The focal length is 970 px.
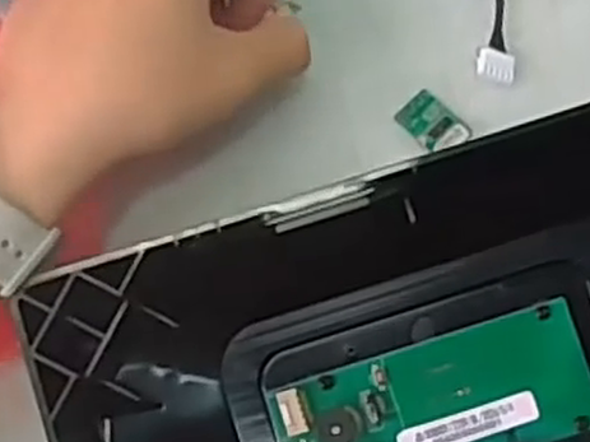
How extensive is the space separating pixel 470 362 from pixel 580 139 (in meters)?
0.089

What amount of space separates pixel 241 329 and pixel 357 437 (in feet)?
0.183

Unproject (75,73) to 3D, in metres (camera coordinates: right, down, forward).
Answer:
(-0.063, -0.042, 0.284)

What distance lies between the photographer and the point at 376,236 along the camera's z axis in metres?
0.352

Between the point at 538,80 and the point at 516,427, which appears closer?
the point at 516,427

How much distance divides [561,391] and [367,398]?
0.221 feet

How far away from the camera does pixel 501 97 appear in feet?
1.195

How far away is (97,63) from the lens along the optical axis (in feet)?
0.938

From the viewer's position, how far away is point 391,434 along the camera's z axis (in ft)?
1.082

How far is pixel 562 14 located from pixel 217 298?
170 mm

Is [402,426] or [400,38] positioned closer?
[402,426]

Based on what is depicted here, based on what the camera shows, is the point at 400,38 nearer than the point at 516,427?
No

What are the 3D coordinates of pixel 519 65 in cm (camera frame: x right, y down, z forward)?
(8.4, -5.8, 36.8)

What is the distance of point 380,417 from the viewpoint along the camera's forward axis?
330 millimetres

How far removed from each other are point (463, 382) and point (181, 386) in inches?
3.84

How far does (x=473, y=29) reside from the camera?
373 millimetres

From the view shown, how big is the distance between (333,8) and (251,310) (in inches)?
4.82

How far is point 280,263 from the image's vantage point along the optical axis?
34.8 centimetres

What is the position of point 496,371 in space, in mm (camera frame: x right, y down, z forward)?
(70, 52, 335)

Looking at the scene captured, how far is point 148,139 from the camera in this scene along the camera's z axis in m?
0.291

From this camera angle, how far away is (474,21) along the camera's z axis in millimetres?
374
